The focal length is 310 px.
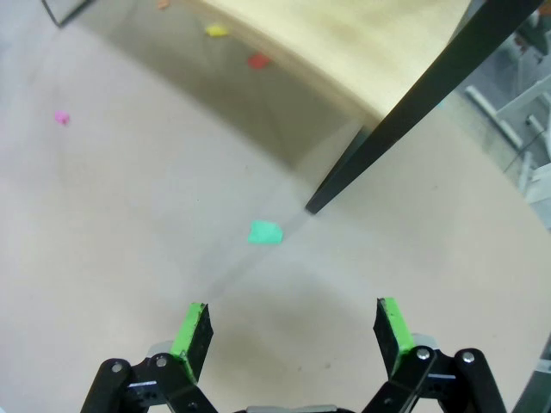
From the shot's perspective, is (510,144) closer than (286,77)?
No

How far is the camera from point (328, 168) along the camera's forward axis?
0.951ft

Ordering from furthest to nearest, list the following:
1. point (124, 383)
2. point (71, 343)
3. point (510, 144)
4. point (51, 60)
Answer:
point (510, 144)
point (51, 60)
point (71, 343)
point (124, 383)

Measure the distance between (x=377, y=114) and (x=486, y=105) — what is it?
1755 mm

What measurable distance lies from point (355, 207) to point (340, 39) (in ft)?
0.593

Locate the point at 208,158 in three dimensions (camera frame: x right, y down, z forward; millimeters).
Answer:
(-61, -51, 278)

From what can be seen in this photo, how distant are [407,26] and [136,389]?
204 mm

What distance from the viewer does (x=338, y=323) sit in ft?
0.872

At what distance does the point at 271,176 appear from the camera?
282 mm

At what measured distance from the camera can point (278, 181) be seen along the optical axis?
282 millimetres

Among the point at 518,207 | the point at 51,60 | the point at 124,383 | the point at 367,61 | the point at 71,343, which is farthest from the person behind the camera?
the point at 518,207

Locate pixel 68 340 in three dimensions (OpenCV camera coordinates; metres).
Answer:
(-0.197, 0.121, 0.233)

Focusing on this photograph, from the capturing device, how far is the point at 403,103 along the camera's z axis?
102 mm

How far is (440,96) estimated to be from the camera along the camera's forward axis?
90 millimetres

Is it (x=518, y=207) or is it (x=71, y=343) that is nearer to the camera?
(x=71, y=343)

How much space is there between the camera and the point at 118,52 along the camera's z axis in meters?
0.289

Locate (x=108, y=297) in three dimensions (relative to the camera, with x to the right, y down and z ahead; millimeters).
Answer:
(-150, 75, 246)

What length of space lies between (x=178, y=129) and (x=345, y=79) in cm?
19.9

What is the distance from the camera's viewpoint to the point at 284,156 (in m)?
0.287

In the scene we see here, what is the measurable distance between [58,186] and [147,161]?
100mm

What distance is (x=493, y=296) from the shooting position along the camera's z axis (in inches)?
11.35

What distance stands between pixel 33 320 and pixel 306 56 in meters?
0.328
